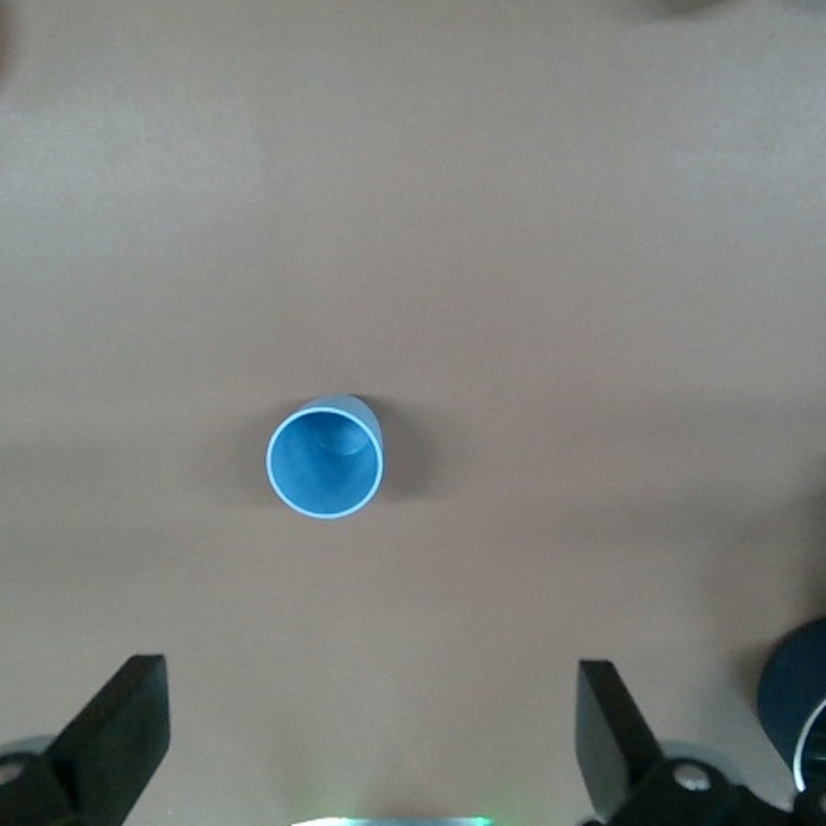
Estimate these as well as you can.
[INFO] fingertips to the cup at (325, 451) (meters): 0.42
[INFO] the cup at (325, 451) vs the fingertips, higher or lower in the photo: higher
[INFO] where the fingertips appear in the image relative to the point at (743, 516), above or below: below
